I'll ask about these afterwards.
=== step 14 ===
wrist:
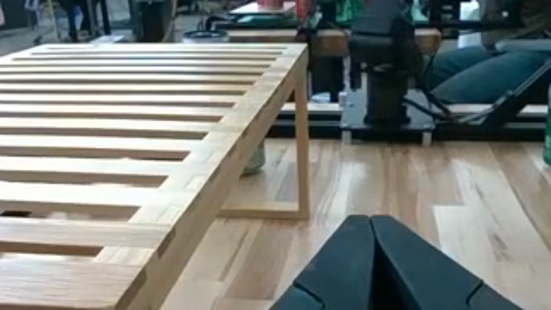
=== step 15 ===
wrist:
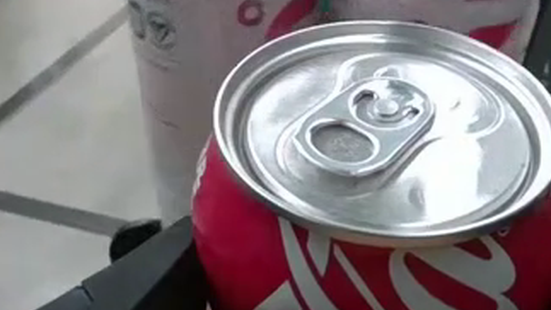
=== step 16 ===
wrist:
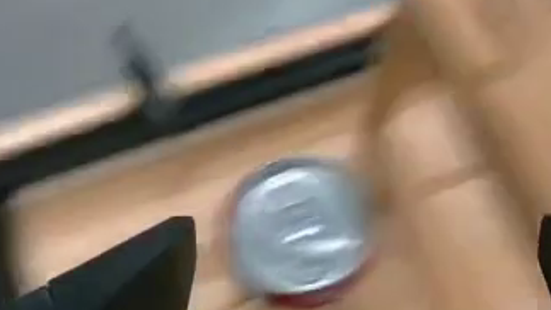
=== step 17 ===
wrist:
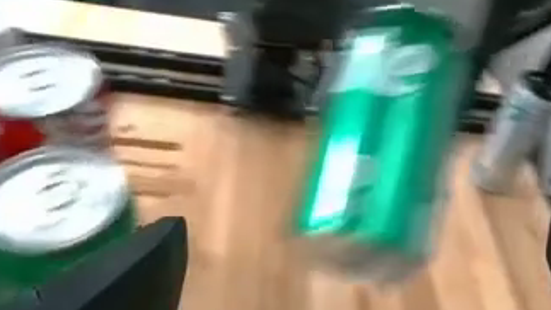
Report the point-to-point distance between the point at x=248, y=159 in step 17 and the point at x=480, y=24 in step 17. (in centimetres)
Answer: 43.8 cm
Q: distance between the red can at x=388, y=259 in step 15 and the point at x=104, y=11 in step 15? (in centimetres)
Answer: 291.3 cm
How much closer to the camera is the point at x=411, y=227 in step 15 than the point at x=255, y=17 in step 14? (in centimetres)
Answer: 189.1 cm
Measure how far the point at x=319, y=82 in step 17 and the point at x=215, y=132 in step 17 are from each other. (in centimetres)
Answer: 15.4 cm
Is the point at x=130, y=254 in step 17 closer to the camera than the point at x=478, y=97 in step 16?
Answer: yes
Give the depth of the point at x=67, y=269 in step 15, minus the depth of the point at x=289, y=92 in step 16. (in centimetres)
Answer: 114.7 cm
